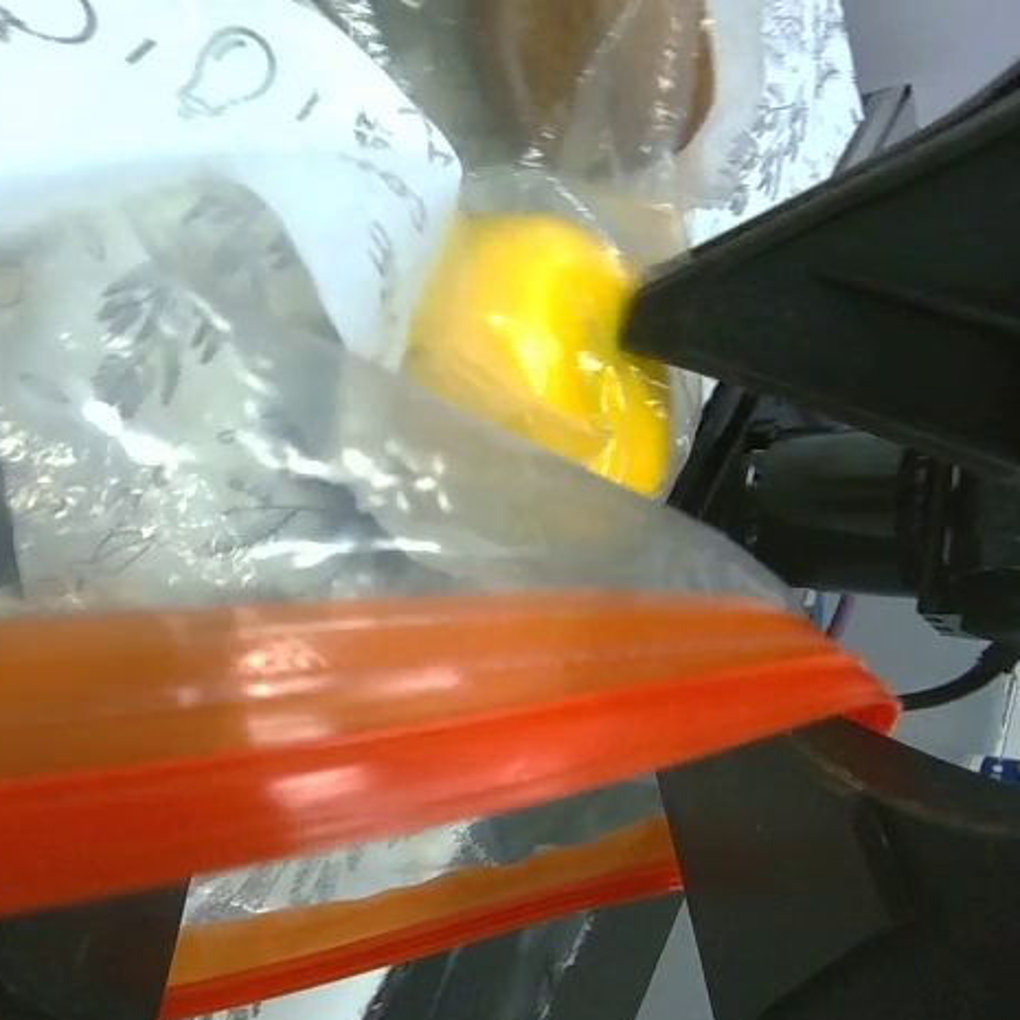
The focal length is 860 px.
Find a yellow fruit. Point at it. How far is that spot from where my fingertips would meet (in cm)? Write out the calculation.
Where the fingertips would meet: pixel (433, 638), depth ~ 14.9 cm
Yellow fruit: pixel (525, 332), depth ~ 16.5 cm
Forward = object depth - fingertip depth = 16.5 - 14.9 = 1.6 cm
Right of the fingertips ~ 1.7 cm
Down from the fingertips ~ -5.7 cm
Distance = sqrt(forward**2 + right**2 + down**2) = sqrt(1.6**2 + 1.7**2 + (-5.7)**2) = 6.2 cm
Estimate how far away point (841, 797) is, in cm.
7.6
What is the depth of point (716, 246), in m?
0.165
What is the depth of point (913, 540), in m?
0.275
